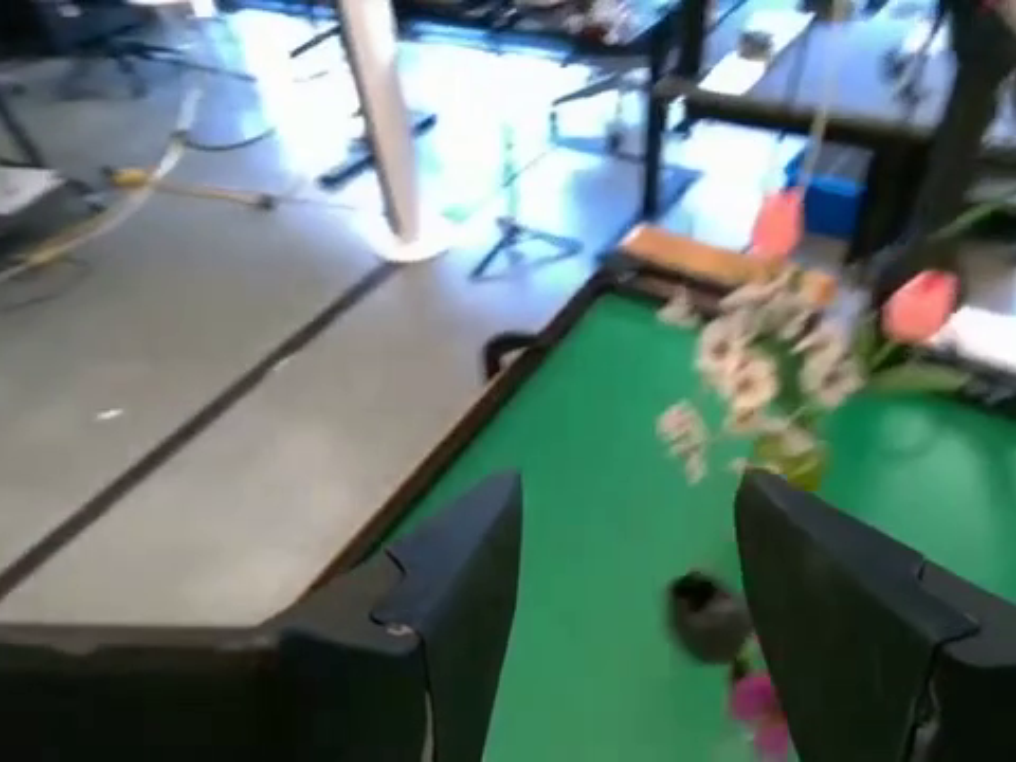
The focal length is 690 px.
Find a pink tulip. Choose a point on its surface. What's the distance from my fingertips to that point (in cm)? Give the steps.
Where the fingertips would meet: pixel (620, 507), depth ≈ 11.0 cm
Pink tulip: pixel (919, 307), depth ≈ 65.5 cm
Forward = object depth − fingertip depth = 65.5 − 11.0 = 54.5 cm
Right of the fingertips ≈ 33.8 cm
Down from the fingertips ≈ -9.5 cm
Straight-line distance = √(forward² + right² + down²) = √(54.5² + 33.8² + (-9.5)²) = 64.8 cm
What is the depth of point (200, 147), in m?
3.260
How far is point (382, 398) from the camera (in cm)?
201.5
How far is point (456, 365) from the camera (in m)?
2.111
